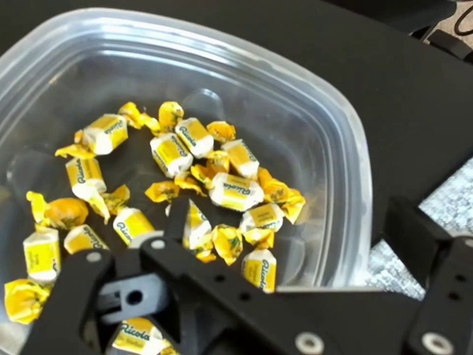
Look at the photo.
Can I get the width of the candy at (x=236, y=194)? I need it in millimeters. Answer: 18
Figure out the length of the candy at (x=236, y=194). I need it in millimeters. Answer: 28
What's the z-distance of the candy at (x=236, y=194) from the camera? I need it in millimeters. Answer: 189
